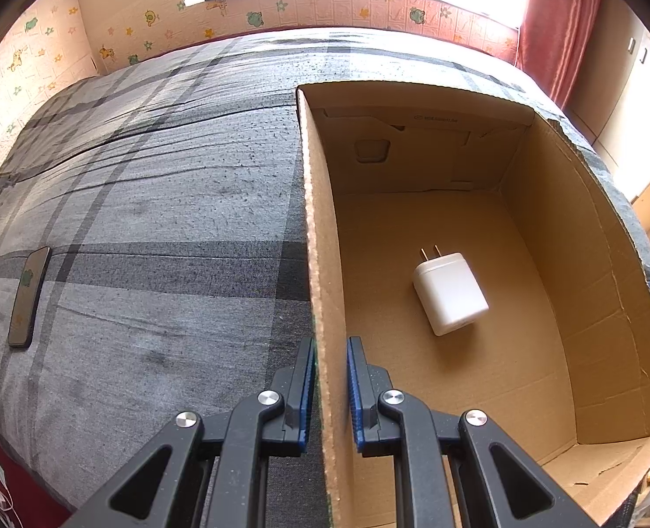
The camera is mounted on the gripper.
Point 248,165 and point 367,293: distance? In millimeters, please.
195 millimeters
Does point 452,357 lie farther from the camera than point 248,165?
nope
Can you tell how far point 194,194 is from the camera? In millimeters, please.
263 millimeters
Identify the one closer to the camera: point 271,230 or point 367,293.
point 367,293
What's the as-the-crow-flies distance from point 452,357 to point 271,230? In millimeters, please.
180 millimeters
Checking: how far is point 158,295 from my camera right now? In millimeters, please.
200 millimeters
